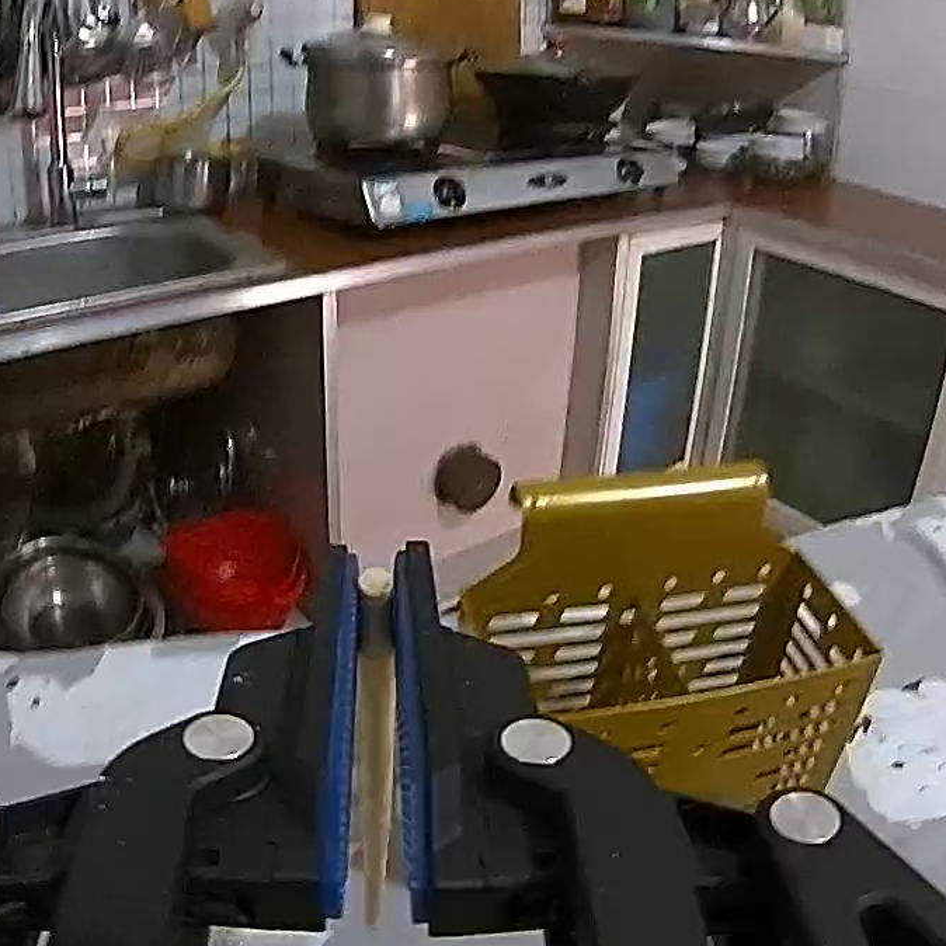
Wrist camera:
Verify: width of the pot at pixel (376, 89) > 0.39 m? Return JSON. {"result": false}
